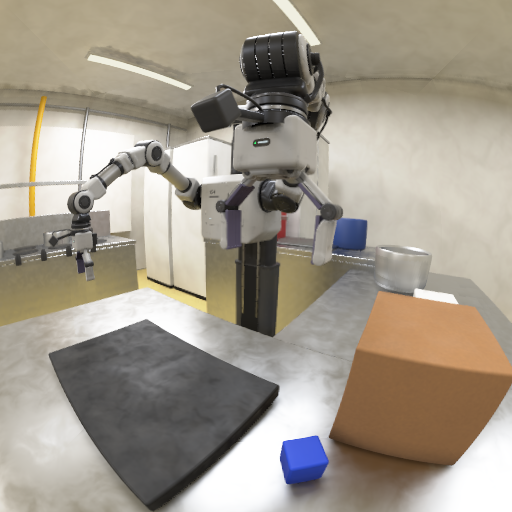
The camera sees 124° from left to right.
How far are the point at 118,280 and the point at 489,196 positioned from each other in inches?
181.05

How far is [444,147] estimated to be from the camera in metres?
2.192

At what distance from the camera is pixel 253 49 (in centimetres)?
17.3

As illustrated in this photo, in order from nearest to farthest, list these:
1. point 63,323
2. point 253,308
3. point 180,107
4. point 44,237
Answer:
point 63,323, point 253,308, point 44,237, point 180,107

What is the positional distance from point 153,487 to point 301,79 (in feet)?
1.545

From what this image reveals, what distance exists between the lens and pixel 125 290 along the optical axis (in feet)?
7.548

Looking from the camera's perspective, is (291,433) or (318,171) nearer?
(291,433)

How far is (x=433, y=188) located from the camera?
240.4cm

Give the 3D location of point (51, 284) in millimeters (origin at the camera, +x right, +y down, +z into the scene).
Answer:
(-1871, 261, 1595)

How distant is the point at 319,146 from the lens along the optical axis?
7.696ft

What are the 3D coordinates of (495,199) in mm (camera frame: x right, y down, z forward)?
(3099, -731, 1885)

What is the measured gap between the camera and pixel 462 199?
7.171ft

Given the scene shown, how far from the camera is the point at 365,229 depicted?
1.658 m

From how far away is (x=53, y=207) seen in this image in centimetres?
266.6

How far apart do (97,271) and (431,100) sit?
180.72 inches

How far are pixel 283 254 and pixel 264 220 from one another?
86.2 cm

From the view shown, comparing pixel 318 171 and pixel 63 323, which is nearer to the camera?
pixel 63 323

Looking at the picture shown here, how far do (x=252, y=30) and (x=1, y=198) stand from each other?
3.964 metres

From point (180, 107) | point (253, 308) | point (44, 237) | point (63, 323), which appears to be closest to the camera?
point (63, 323)

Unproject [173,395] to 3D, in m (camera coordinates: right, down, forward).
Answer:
(-0.138, 0.233, 0.333)

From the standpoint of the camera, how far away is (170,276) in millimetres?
3332

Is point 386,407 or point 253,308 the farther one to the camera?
point 253,308

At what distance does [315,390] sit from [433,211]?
10.264 ft
